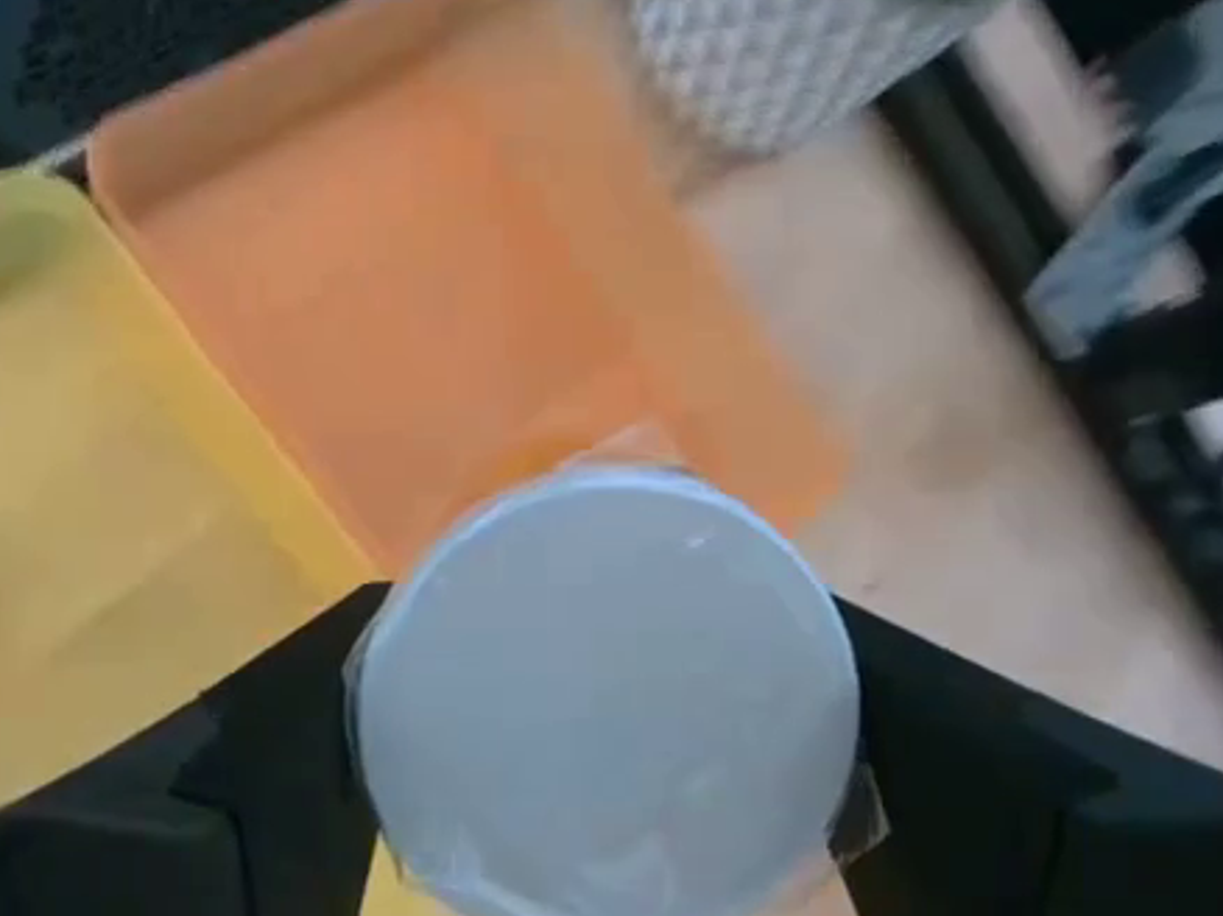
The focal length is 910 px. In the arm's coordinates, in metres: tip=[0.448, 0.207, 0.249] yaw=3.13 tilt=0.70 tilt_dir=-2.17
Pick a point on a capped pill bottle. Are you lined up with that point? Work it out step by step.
Capped pill bottle: pixel (604, 691)
Spot straight below the gripper: (592, 626)
Gap right in the image ≈ -0.013 m
Gap up in the image ≈ -0.007 m
Image right, in the arm's axes = (cos(yaw), sin(yaw)) = (cos(3.13), sin(3.13)) = (-1.000, 0.012)
Image up, in the arm's axes = (-sin(yaw), cos(yaw)) = (-0.012, -1.000)
Move = gap right · image right + gap up · image up = -0.013 · (-1.000, 0.012) + (-0.007) · (-0.012, -1.000) = (0.013, 0.007) m
New position = tip + move = (0.448, 0.207) + (0.013, 0.007) = (0.461, 0.214) m
Length of the move = √(0.013² + 0.007²) = 0.015 m
Lined up (within 0.02 m)? 0.015 < 0.02, so yes
